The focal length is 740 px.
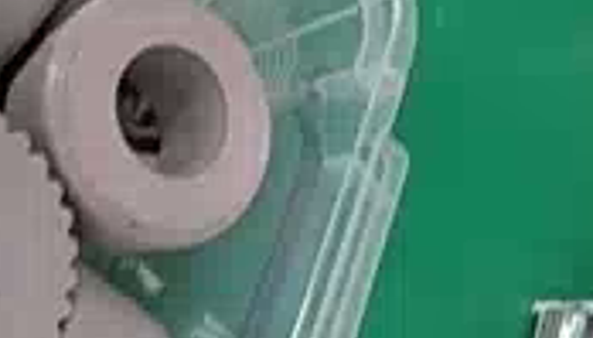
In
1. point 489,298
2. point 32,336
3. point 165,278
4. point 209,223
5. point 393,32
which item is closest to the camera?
point 32,336

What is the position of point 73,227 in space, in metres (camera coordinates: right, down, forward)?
(-0.080, 0.021, 0.256)

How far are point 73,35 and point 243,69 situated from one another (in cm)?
7.3

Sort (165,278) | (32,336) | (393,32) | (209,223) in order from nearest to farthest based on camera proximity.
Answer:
(32,336), (209,223), (393,32), (165,278)

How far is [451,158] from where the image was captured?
53.8cm

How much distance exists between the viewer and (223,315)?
0.919 feet

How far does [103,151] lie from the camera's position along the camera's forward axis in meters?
0.248

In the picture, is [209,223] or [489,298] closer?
[209,223]

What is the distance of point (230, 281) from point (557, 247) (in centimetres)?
38.0

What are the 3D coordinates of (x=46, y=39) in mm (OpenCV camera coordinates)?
(-90, -47, 252)

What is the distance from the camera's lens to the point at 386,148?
290mm

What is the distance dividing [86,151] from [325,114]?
0.336ft

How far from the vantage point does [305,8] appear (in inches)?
12.82

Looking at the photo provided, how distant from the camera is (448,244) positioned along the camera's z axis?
1.714 ft

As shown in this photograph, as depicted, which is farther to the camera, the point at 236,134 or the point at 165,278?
the point at 165,278

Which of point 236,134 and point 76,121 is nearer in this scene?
point 76,121

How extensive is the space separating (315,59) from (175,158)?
76 millimetres

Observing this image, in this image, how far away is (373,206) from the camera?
0.281 m

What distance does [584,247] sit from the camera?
2.041 ft

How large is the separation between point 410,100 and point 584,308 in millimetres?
181

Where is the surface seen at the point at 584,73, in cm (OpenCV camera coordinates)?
(23.3, -8.0, 66.1)

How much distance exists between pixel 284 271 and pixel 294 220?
2.1 cm

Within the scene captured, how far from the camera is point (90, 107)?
24.6 centimetres
